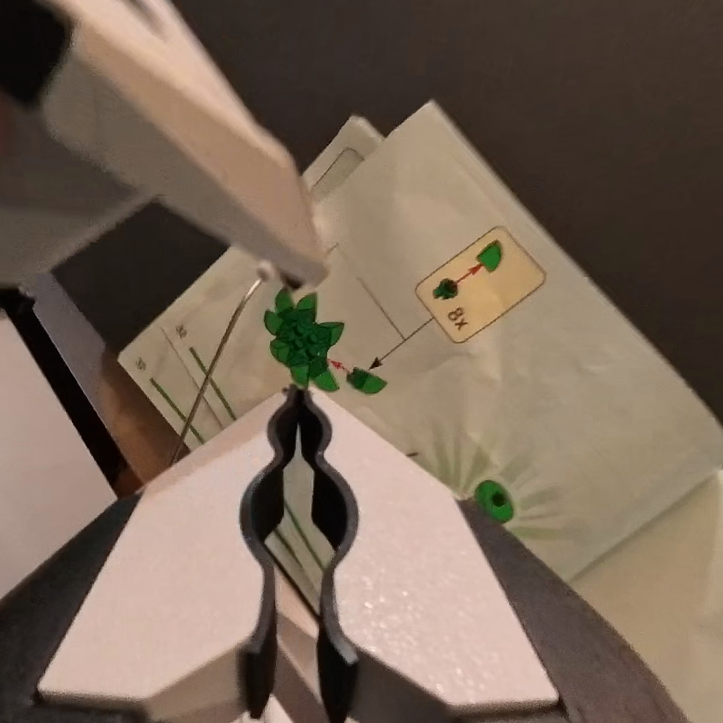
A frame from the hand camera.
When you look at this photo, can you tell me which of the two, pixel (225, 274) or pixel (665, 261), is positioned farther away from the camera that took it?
pixel (225, 274)
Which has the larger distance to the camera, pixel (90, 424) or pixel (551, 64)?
pixel (90, 424)
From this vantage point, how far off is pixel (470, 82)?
around 16.9cm
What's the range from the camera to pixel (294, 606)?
around 14.2cm
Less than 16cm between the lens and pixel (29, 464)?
no
